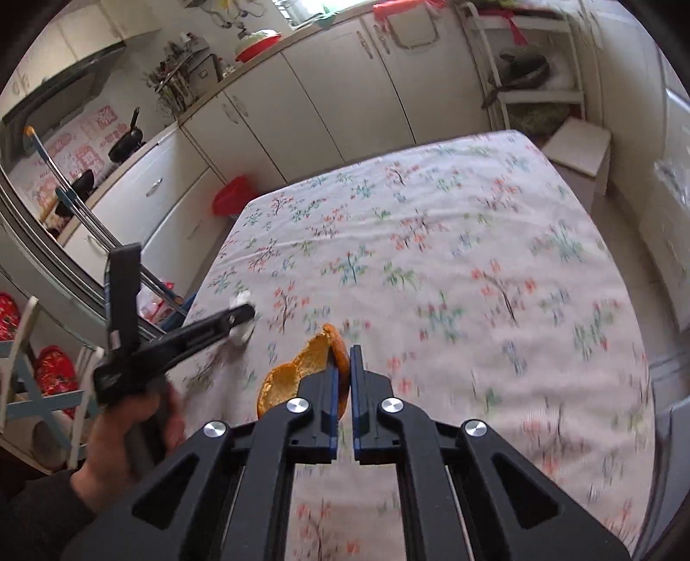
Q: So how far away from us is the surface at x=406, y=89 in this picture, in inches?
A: About 33.5 inches
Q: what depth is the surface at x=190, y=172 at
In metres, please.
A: About 1.211 metres
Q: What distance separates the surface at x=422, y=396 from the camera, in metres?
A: About 0.158 metres
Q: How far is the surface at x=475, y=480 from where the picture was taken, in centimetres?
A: About 4.9 centimetres
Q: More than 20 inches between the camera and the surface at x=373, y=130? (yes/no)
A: Yes
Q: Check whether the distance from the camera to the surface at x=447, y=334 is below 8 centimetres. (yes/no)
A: No
